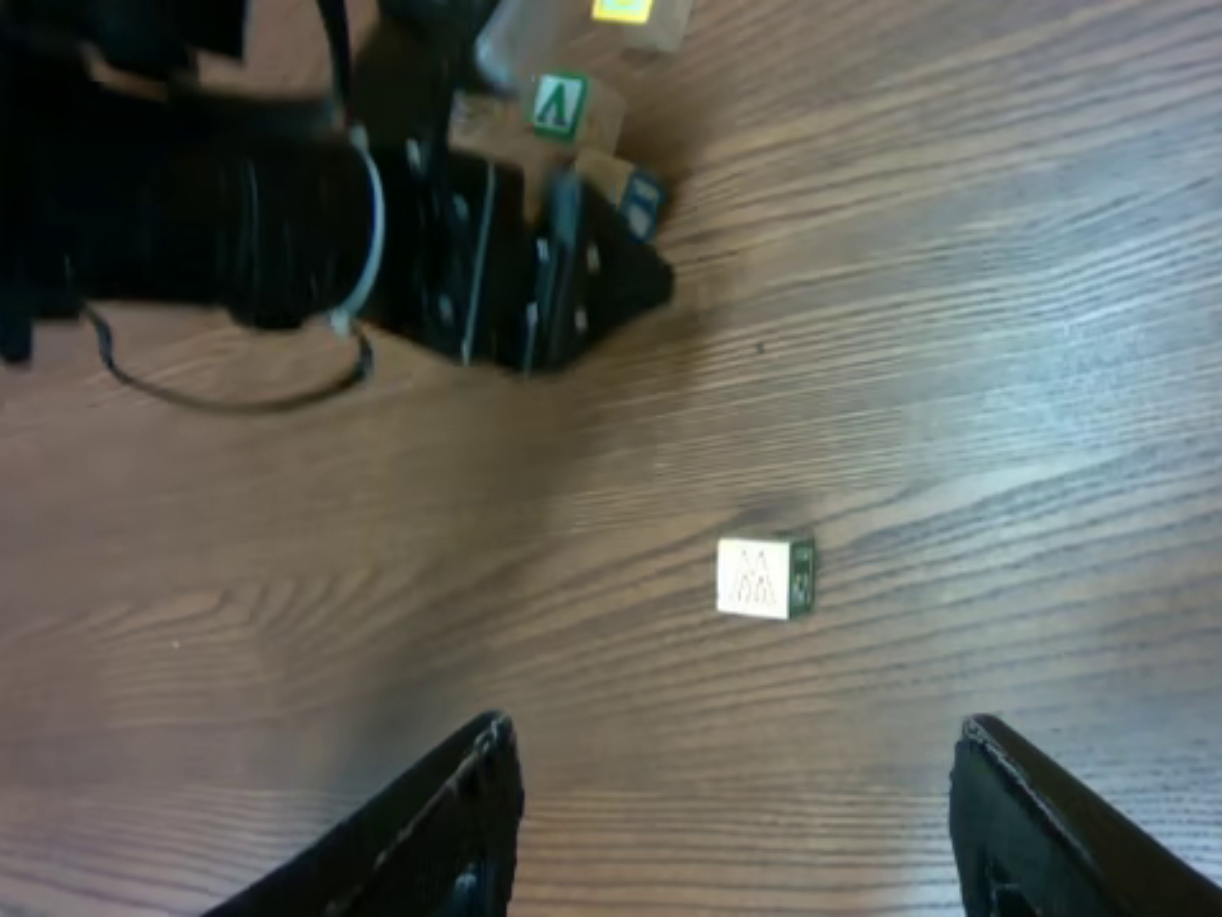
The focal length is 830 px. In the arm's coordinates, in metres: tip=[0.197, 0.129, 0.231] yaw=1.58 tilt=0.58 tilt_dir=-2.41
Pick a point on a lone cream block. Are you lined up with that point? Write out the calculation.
Lone cream block: at (765, 576)
Where the gripper would land: (987, 546)
Error right in the picture ≈ -0.080 m
Error up in the picture ≈ -0.013 m
Picture right, in the arm's axes = (cos(yaw), sin(yaw)) = (cos(1.58), sin(1.58)) = (-0.009, 1.000)
Picture up, in the arm's axes = (-sin(yaw), cos(yaw)) = (-1.000, -0.009)
Move = error right × picture right + error up × picture up = -0.080 × (-0.009, 1.000) + (-0.013) × (-1.000, -0.009) = (0.014, -0.080) m
New position = tip + move = (0.197, 0.129) + (0.014, -0.080) = (0.211, 0.049) m
Length of the move = √(0.014² + (-0.080)²) = 0.081 m
Lined up (within 0.02 m)? 0.081 ≥ 0.02, so no
